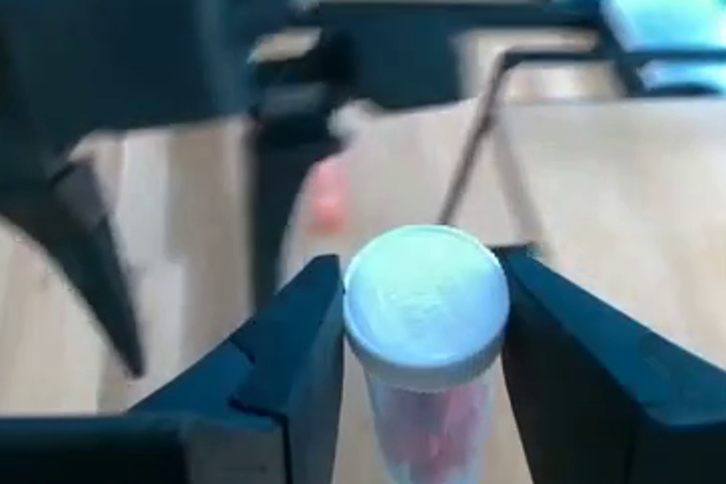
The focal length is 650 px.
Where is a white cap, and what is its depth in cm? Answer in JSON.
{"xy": [427, 295], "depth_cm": 9.7}
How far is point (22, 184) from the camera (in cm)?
17.3
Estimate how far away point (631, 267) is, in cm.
26.8
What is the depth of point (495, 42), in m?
0.58
